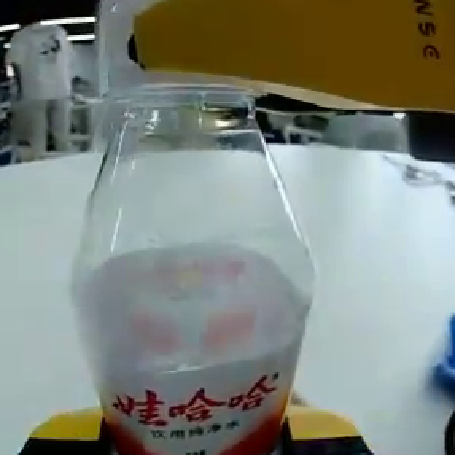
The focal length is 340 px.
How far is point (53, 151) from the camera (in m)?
2.462
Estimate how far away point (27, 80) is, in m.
2.052
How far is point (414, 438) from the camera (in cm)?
19.9
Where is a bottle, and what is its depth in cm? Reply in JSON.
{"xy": [191, 264], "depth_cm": 6.6}
